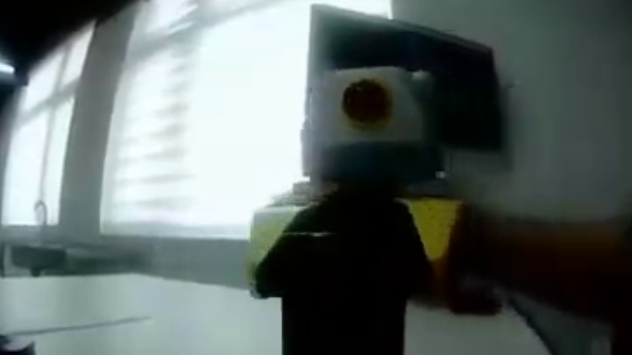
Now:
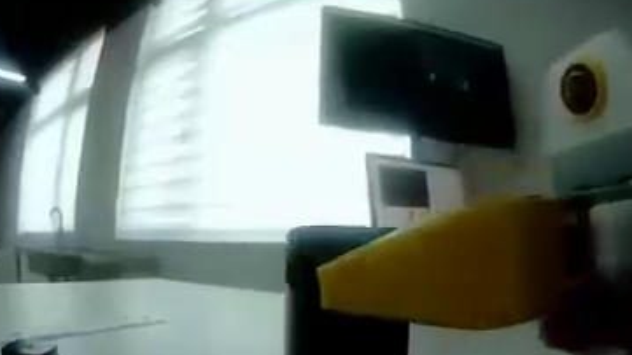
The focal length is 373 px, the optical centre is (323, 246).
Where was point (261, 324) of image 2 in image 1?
[245, 323]
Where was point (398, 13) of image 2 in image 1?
[388, 13]
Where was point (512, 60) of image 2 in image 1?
[500, 62]
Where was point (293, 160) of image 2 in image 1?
[278, 157]
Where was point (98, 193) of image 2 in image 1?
[84, 187]
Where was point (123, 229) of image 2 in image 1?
[109, 224]
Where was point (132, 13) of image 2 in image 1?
[122, 7]
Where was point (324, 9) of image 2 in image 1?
[314, 7]
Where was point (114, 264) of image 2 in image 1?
[98, 260]
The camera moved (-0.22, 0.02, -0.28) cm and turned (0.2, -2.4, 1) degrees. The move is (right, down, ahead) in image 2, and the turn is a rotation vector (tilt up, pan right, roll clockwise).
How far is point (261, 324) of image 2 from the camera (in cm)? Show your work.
In image 1: (245, 323)
Lens distortion: small
Without the rotation = (245, 323) rotated by (-0.2, 2.4, -1) degrees = (262, 325)
Shift in x = 262 − 261 = 1 px, too small to triangulate
Estimated depth ≈ 59.0 cm
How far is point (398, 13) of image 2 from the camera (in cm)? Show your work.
In image 1: (388, 13)
Lens distortion: too large to triangulate
Estimated depth ≈ 123.2 cm
